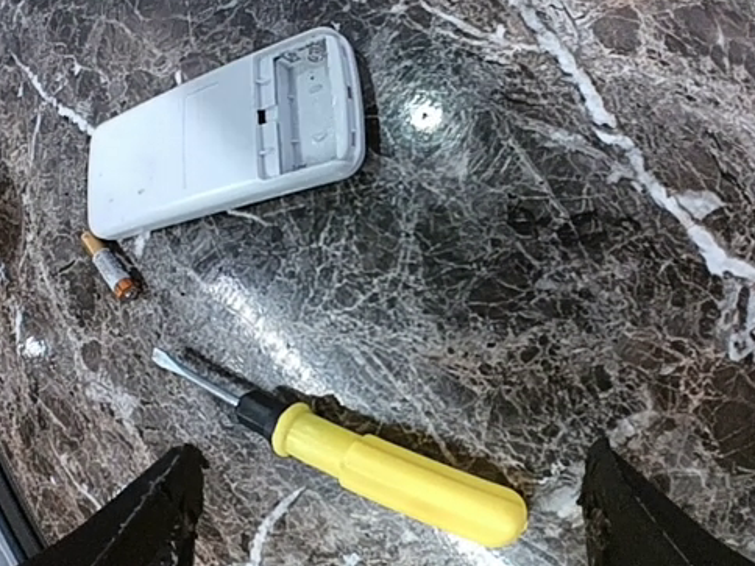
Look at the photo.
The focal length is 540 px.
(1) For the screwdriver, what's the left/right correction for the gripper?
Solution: Right 2.4cm
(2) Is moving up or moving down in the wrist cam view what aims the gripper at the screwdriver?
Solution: Down
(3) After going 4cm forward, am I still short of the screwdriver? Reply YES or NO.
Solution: NO
